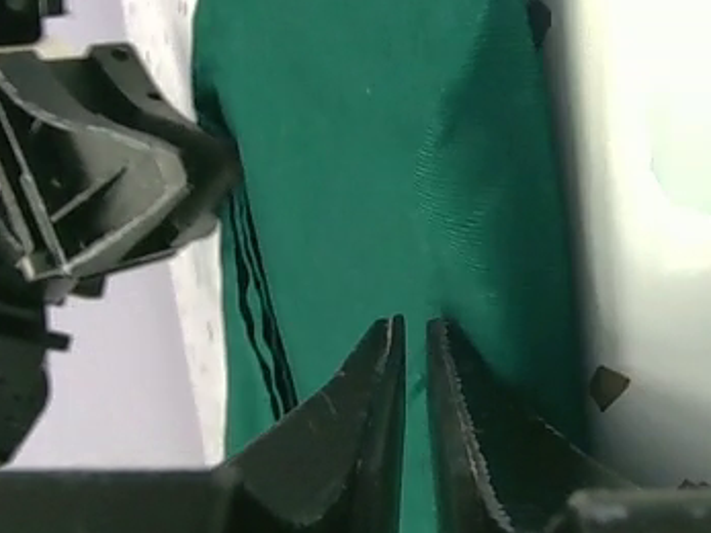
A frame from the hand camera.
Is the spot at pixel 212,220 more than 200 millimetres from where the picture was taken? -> Yes
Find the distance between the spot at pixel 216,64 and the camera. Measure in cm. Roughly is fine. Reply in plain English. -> From the viewpoint of this photo, the spot at pixel 216,64 is 29 centimetres away.
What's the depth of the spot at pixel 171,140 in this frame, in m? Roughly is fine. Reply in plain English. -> Seen from the camera, the spot at pixel 171,140 lies at a depth of 0.31 metres.
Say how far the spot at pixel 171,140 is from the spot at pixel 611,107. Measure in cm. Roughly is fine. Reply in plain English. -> The spot at pixel 611,107 lies at a distance from the spot at pixel 171,140 of about 24 centimetres.
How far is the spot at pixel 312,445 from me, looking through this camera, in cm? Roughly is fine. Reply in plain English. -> From where the picture was taken, the spot at pixel 312,445 is about 9 centimetres away.
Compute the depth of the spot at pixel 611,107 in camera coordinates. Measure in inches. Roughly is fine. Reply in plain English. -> The estimated depth of the spot at pixel 611,107 from the camera is 4 inches.
